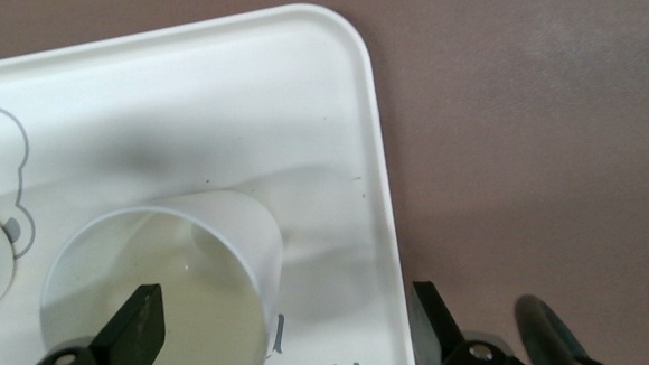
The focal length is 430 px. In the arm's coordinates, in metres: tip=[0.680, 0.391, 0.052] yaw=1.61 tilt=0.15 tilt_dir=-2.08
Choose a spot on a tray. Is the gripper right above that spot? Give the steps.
Tray: pixel (253, 103)
Where the gripper would land: (286, 290)
Gap right in the image ≈ -0.025 m
Gap up in the image ≈ 0.073 m
Image right, in the arm's axes = (cos(yaw), sin(yaw)) = (cos(1.61), sin(1.61)) = (-0.039, 0.999)
Image up, in the arm's axes = (-sin(yaw), cos(yaw)) = (-0.999, -0.039)
Move = gap right × image right + gap up × image up = -0.025 × (-0.039, 0.999) + 0.073 × (-0.999, -0.039) = (-0.072, -0.028) m
New position = tip + move = (0.680, 0.391) + (-0.072, -0.028) = (0.608, 0.363) m
Length of the move = √((-0.072)² + (-0.028)²) = 0.077 m
Lined up (within 0.02 m)? 0.077 ≥ 0.02, so no
